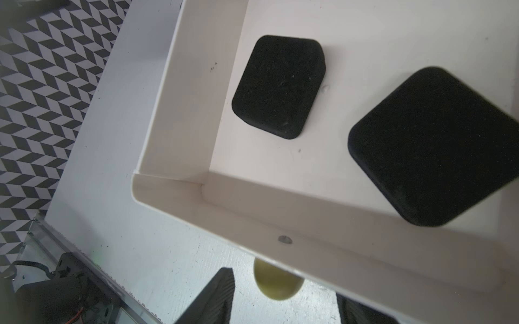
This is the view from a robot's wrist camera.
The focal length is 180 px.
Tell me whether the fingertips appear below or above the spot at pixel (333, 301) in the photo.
Above.

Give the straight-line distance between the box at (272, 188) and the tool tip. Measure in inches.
2.2 in.

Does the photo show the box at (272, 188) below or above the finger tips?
Above.

